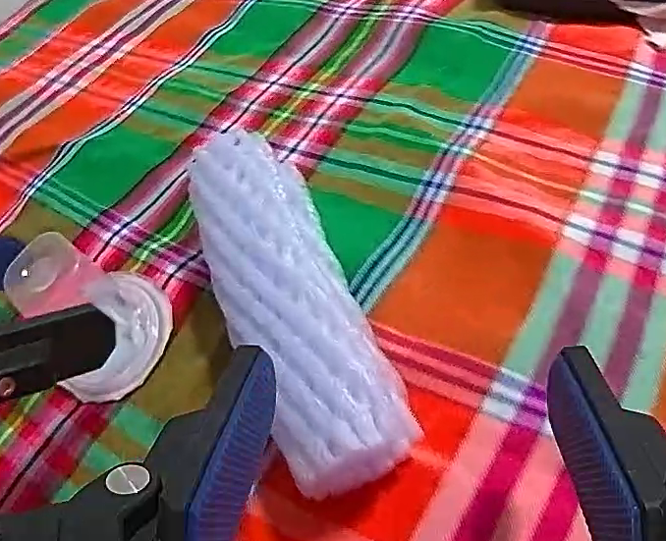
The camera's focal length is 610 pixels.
Question: I'm checking: the surface at (238, 3) further than 0.2m from the camera? Reply YES or NO.
Answer: YES

Question: How far from the camera would you say the surface at (318, 317) is? Use a full sentence.
Answer: The z-distance from the camera to the surface at (318, 317) is 0.145m.

Question: Can you tell how far the surface at (41, 160) is from the camera? Use a full sentence.
Answer: The distance between the camera and the surface at (41, 160) comes out to 0.258m.

Question: Need depth of the surface at (276, 279) from the camera. Use a full sentence.
Answer: The distance between the camera and the surface at (276, 279) comes out to 0.155m.

Question: From the camera, how far is the surface at (271, 175)? Use a full sentence.
Answer: The z-distance from the camera to the surface at (271, 175) is 0.177m.

